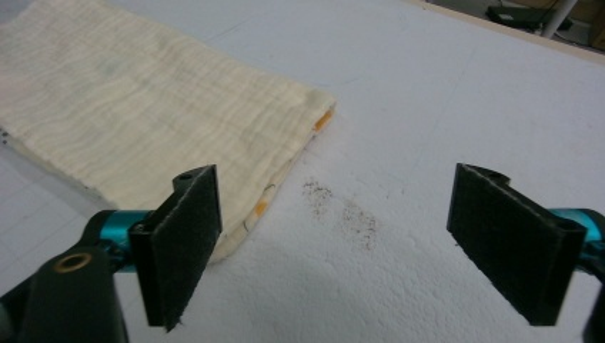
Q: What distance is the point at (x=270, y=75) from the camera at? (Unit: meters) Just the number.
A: 0.235
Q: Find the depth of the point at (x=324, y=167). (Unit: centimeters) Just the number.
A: 19.2
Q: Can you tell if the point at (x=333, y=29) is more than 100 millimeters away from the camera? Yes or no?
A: yes
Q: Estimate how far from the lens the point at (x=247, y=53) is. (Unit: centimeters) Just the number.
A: 26.9
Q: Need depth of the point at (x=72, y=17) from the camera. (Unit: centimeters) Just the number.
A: 27.2
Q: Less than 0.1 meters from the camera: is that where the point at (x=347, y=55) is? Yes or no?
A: no
